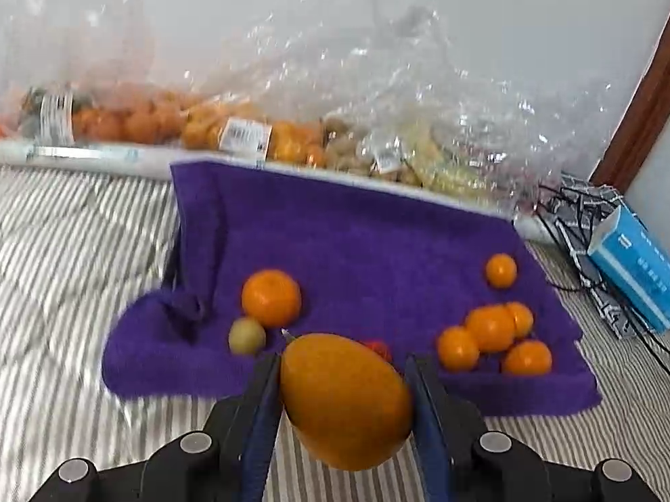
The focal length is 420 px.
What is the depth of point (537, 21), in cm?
47.3
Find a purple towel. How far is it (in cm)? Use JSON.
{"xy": [382, 266], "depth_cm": 37.3}
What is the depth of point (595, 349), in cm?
37.7
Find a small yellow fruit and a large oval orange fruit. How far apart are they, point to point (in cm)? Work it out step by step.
Small yellow fruit: pixel (247, 336), depth ≈ 25.6 cm
Large oval orange fruit: pixel (344, 400), depth ≈ 9.8 cm
Offset across the image ≈ 6.3 cm
Depth offset = 25.6 - 9.8 = 15.8 cm
Distance = sqrt(offset across the image^2 + depth offset^2) = sqrt(6.3^2 + 15.8^2) = 17.0 cm
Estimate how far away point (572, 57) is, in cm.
51.8
